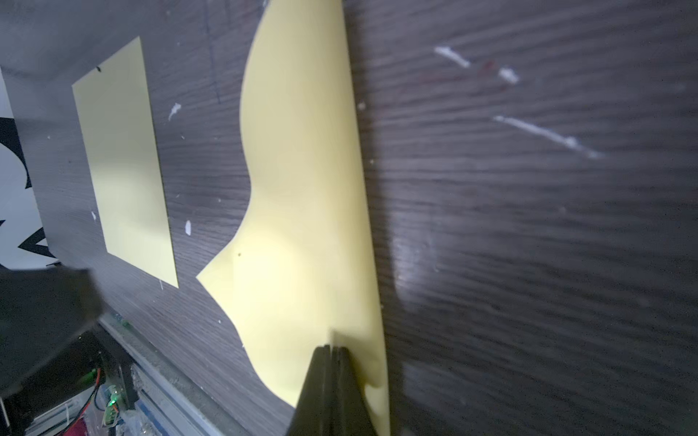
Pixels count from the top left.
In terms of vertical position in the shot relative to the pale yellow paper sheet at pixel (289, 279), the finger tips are further down.
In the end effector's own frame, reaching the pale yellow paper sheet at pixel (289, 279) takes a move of 2.1 centimeters to the left, 2.2 centimeters up and 1.8 centimeters forward.
